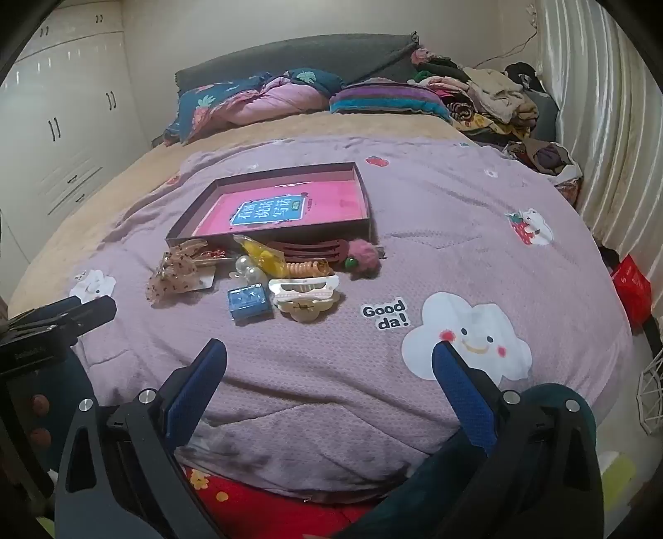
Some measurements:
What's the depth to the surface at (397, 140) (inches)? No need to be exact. About 27 inches.
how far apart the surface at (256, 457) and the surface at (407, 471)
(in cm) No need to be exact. About 16 centimetres.
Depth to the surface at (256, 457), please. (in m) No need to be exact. About 0.20 metres.
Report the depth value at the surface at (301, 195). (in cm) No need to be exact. About 45 centimetres.
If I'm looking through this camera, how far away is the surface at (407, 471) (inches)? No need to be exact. About 8 inches.
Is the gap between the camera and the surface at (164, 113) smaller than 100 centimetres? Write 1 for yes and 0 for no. 0
